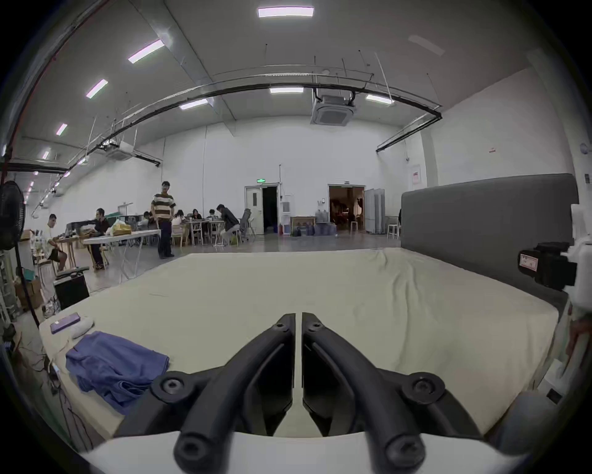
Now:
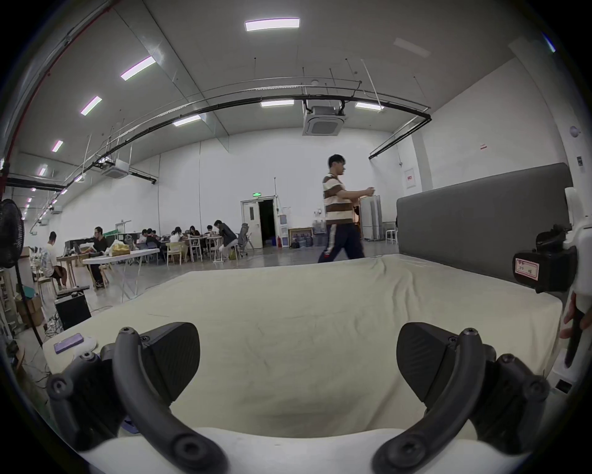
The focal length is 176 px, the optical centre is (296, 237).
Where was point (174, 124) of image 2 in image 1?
[180, 107]
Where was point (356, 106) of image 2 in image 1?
[367, 98]
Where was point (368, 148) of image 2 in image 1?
[376, 141]
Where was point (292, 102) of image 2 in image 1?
[302, 90]
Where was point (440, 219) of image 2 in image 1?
[444, 217]
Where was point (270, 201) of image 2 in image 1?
[274, 188]
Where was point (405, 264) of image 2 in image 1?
[406, 258]
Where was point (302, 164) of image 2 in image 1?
[308, 152]
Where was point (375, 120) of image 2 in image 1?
[384, 113]
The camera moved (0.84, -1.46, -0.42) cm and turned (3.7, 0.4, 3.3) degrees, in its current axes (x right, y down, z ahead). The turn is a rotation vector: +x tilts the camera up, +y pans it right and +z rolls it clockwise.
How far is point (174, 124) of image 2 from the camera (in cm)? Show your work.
Same point in image 1: (180, 107)
Lens distortion: too large to triangulate
Estimated depth ≈ 473.8 cm
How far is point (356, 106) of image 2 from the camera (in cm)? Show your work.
Same point in image 1: (367, 98)
Lens distortion: too large to triangulate
Estimated depth ≈ 516.9 cm
